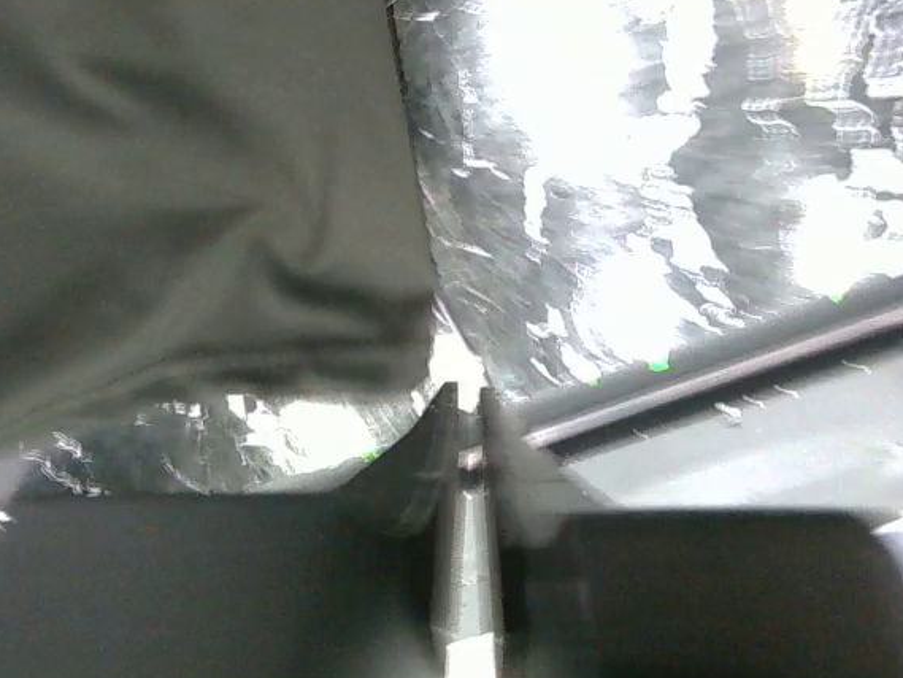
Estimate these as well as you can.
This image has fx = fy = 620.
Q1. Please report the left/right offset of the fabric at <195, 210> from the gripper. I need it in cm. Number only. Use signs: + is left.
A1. 7.2

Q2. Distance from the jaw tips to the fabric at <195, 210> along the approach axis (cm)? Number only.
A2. 4.3

